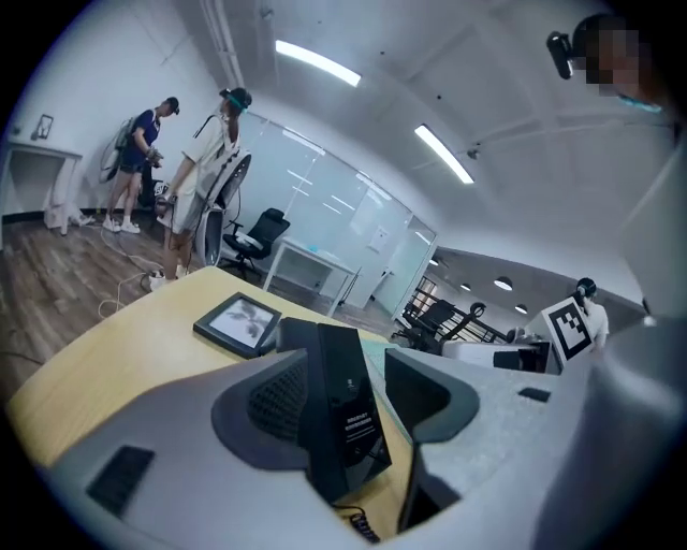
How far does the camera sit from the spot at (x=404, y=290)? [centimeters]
375.1 cm

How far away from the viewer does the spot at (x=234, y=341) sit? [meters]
0.207 m

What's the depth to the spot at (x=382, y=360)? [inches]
13.6 in

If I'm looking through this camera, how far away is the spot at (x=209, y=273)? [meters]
0.338 m

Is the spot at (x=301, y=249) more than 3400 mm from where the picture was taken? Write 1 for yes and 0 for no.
0

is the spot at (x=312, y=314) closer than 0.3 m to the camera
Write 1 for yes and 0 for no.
0

